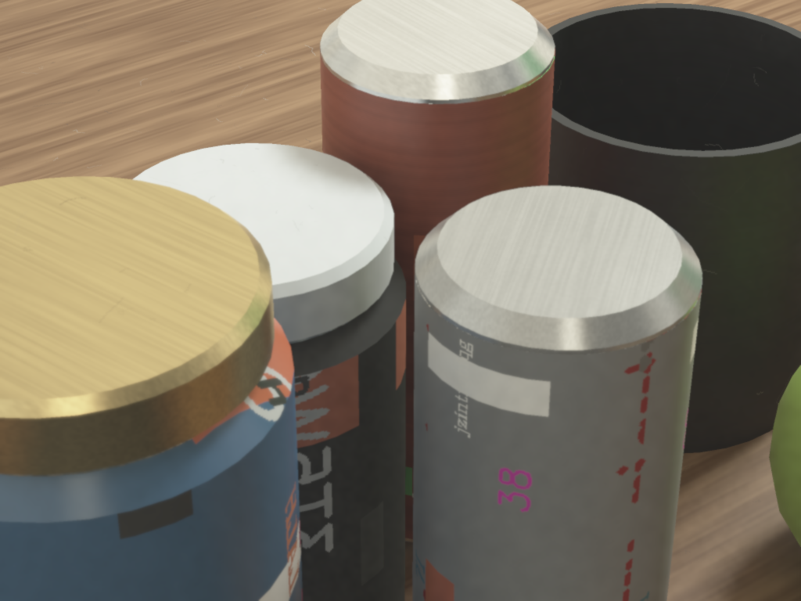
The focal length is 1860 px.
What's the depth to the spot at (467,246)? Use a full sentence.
From where the picture was taken, the spot at (467,246) is about 13.5 in away.

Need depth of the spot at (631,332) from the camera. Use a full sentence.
From the viewpoint of this photo, the spot at (631,332) is 12.8 in away.

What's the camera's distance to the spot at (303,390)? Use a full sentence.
The image puts the spot at (303,390) at a depth of 14.9 in.

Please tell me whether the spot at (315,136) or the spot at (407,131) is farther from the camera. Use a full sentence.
Of the pair the spot at (315,136) and the spot at (407,131), the one farther out is the spot at (315,136).

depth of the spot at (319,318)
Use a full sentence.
The estimated depth of the spot at (319,318) from the camera is 14.7 in.

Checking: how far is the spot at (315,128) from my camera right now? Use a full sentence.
The camera is separated from the spot at (315,128) by 25.8 in.

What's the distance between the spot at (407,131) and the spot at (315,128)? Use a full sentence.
A straight line from the spot at (407,131) to the spot at (315,128) would be 10.0 in long.

